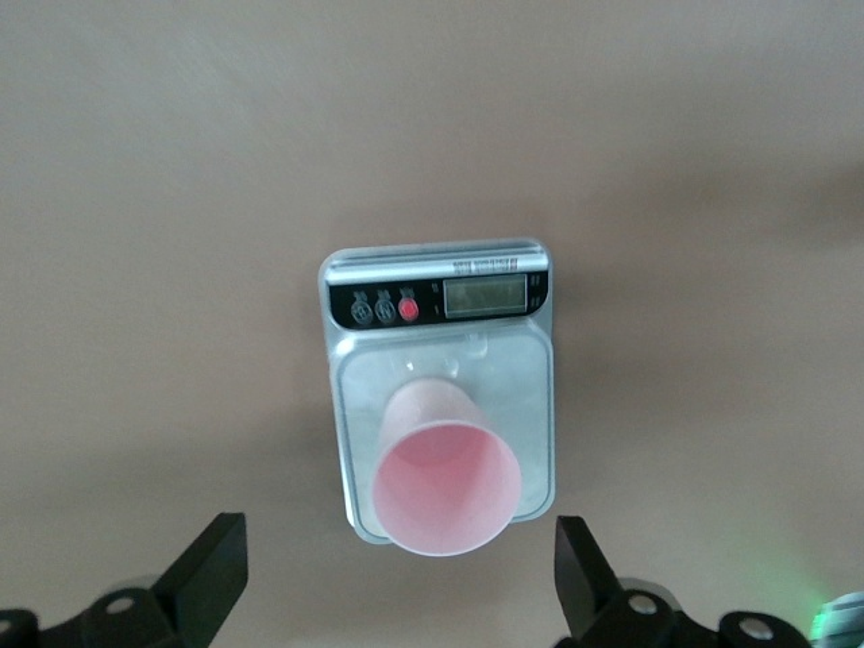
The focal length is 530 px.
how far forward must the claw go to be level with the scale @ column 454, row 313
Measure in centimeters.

about 17.4 cm

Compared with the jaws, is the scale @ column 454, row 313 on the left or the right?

right

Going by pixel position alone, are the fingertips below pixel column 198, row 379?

yes

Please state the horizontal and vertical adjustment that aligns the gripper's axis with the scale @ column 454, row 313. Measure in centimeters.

right 2.1 cm, up 5.7 cm

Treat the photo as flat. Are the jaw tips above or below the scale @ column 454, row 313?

below

